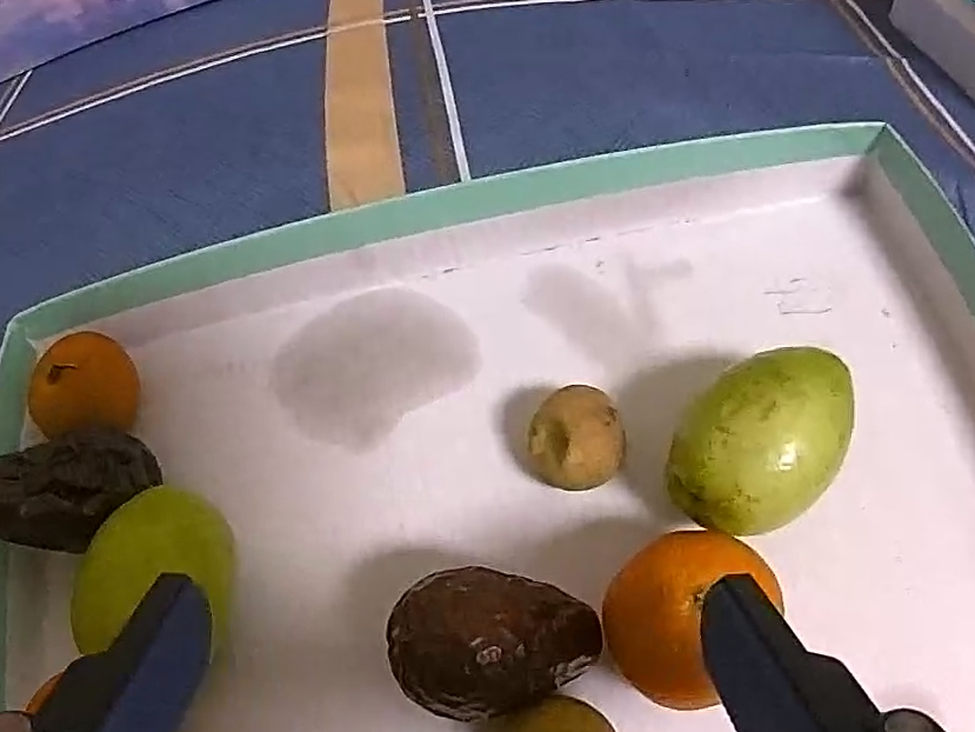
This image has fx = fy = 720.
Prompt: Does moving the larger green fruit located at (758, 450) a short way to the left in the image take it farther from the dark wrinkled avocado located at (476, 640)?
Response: no

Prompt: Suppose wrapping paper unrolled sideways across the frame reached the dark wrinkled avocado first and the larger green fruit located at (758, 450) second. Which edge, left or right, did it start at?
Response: left

